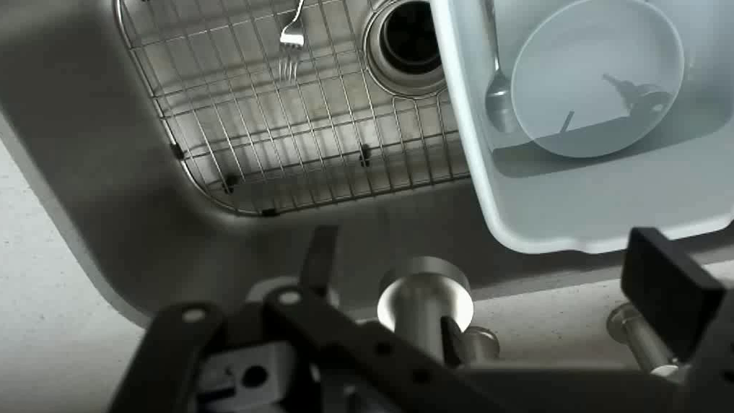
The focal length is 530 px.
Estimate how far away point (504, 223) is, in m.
0.526
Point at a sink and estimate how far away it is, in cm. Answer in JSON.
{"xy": [46, 96], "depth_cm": 50.1}
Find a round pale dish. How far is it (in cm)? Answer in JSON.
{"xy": [595, 68], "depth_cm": 57.8}
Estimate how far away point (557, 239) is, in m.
0.518
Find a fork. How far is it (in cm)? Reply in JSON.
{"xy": [298, 24], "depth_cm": 61.2}
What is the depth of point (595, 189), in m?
0.564
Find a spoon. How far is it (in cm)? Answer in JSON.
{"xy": [491, 24], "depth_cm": 58.2}
